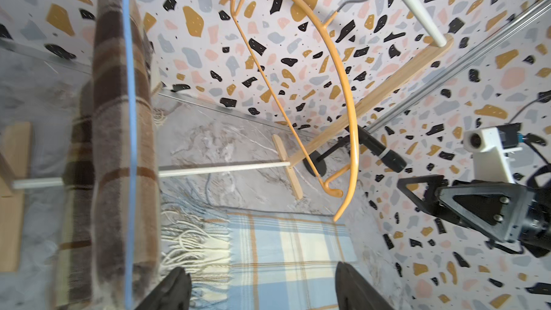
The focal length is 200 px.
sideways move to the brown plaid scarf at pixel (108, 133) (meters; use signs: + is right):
-0.14
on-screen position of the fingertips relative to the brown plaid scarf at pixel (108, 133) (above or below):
below
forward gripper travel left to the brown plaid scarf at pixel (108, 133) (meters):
0.11
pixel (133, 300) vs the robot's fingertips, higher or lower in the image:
lower
